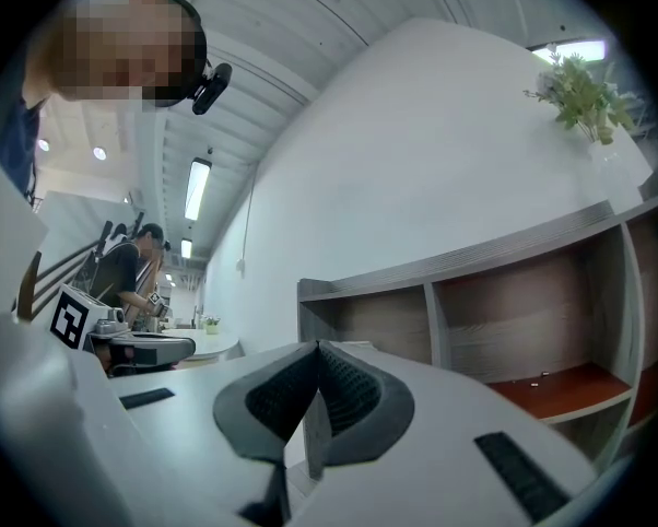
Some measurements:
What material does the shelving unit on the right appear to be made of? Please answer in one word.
Wood

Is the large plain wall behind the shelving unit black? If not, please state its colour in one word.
White

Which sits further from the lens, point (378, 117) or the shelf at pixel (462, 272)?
point (378, 117)

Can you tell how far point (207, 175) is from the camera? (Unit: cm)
132.2

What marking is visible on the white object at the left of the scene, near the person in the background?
It bears a black and white square marker pattern resembling a fiducial tag.

